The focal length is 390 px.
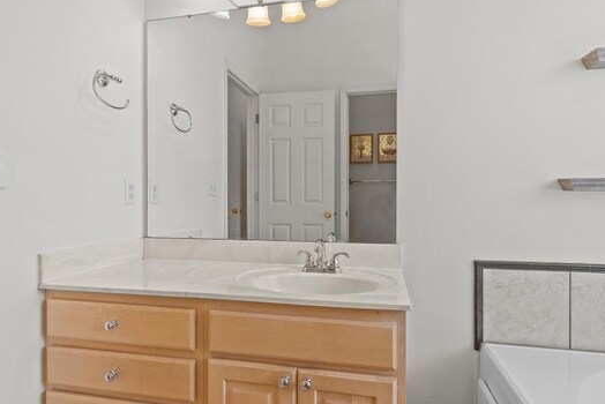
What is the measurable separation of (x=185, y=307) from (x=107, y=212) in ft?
2.20

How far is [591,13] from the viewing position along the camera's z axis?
149cm

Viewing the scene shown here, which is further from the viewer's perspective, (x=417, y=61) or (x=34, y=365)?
(x=417, y=61)

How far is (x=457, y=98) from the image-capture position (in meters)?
1.60

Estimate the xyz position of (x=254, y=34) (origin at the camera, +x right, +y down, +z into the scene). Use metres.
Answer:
(-0.22, -0.76, 1.78)

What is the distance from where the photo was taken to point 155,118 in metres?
1.89

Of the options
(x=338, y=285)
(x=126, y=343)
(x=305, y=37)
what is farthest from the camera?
(x=305, y=37)

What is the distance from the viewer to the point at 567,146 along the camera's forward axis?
4.95 feet

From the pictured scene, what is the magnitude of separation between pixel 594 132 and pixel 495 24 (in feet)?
1.81

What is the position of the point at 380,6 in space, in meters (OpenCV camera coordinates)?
(0.33, -0.82, 1.66)

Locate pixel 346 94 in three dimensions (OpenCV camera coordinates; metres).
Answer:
(0.19, -0.47, 1.70)

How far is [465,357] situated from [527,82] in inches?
43.8

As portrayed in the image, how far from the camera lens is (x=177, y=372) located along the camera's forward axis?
48.0 inches

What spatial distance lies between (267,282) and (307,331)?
392 mm

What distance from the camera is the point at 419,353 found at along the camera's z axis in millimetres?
1642

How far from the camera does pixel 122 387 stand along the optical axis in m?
1.25

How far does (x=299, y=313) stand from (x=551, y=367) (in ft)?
3.02

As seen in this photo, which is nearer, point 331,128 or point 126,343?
point 126,343

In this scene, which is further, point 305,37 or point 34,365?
point 305,37

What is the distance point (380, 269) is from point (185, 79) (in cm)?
127

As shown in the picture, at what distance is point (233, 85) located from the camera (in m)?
1.82

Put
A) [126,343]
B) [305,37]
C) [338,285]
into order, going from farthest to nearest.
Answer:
[305,37] > [338,285] > [126,343]

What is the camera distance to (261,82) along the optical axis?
179 centimetres
